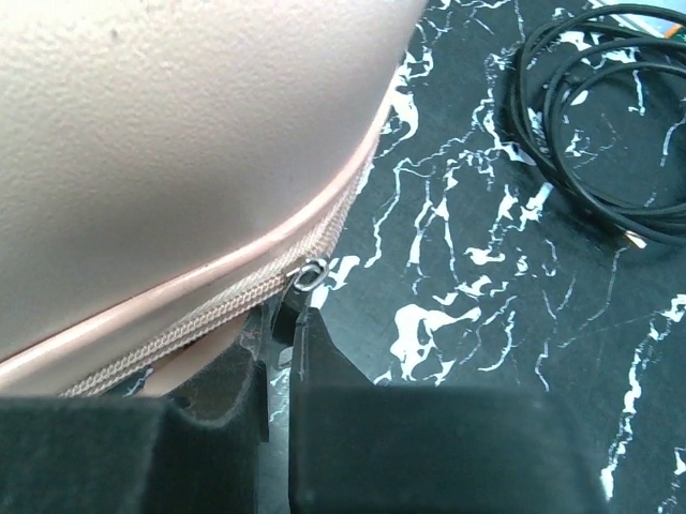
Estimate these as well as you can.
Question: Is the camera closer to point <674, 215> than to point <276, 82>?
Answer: No.

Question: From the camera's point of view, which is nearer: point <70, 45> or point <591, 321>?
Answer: point <70, 45>

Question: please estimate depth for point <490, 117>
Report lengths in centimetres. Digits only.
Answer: 30.4

